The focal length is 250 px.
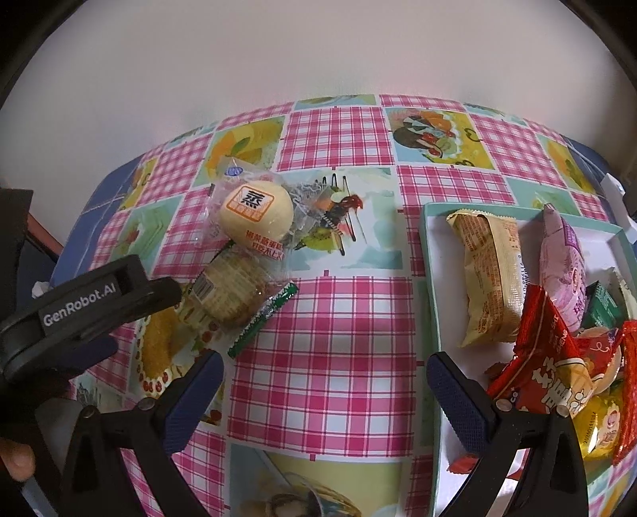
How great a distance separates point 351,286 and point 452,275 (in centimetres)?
7.3

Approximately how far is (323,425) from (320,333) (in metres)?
0.06

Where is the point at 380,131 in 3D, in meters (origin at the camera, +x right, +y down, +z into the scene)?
(0.066, -0.172, 0.239)

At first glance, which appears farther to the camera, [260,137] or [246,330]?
[260,137]

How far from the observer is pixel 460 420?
0.230ft

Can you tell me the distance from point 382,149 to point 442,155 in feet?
0.22

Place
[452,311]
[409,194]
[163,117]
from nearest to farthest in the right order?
[452,311], [409,194], [163,117]

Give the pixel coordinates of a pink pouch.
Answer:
(561,262)

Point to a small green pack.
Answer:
(602, 304)

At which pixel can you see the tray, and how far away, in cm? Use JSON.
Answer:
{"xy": [428, 254], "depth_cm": 14.0}

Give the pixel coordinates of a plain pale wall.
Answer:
(318, 52)

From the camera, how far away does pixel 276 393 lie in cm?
14.6

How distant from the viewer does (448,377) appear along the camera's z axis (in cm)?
8.2

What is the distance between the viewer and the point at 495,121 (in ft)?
0.74

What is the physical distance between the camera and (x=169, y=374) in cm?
16.2

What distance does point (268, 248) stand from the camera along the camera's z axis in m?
0.17

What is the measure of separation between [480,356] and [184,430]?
0.16 m

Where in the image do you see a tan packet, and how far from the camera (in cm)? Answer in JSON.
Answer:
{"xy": [491, 274], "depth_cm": 11.7}

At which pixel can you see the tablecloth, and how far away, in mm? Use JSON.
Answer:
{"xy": [322, 341], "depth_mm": 157}

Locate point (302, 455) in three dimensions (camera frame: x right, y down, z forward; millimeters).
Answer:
(-13, 111, 125)

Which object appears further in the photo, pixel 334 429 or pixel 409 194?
pixel 409 194

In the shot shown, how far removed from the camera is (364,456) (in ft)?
0.39

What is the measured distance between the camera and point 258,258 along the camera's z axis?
6.71 inches
